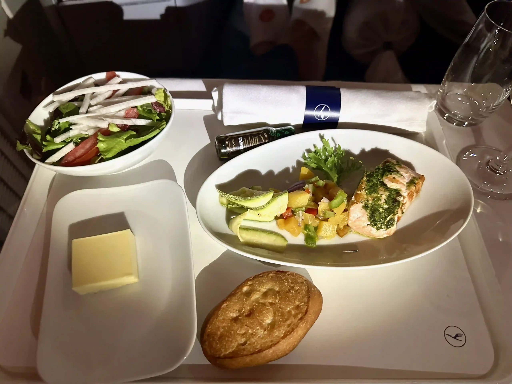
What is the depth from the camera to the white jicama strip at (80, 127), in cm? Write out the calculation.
Edge pixels: (70, 126), (92, 128)
Real size parallel to the image plane ≈ 2.0 cm
Size in the image = √((92 − 70)² + (128 − 126)²) = 22 px
Focal length ≈ 390 px
Depth = focal length × real size ÷ size in the image = 390 × 2.0 ÷ 22 = 35.5 cm
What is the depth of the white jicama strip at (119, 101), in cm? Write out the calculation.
Edge pixels: (93, 105), (143, 96)
Real size parallel to the image plane ≈ 4.6 cm
Size in the image = √((143 − 93)² + (105 − 96)²) = 51 px
Depth = focal length × real size ÷ size in the image = 390 × 4.6 ÷ 51 = 35.2 cm
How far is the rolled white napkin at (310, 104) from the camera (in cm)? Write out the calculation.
Edge pixels: (213, 102), (431, 111)
Real size parallel to the image plane ≈ 21.4 cm
Size in the image = √((431 − 213)² + (111 − 102)²) = 218 px
Depth = focal length × real size ÷ size in the image = 390 × 21.4 ÷ 218 = 38.3 cm
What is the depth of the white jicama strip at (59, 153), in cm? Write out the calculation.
Edge pixels: (45, 163), (73, 143)
Real size parallel to the image plane ≈ 3.0 cm
Size in the image = √((73 − 45)² + (163 − 143)²) = 34 px
Depth = focal length × real size ÷ size in the image = 390 × 3.0 ÷ 34 = 34.4 cm
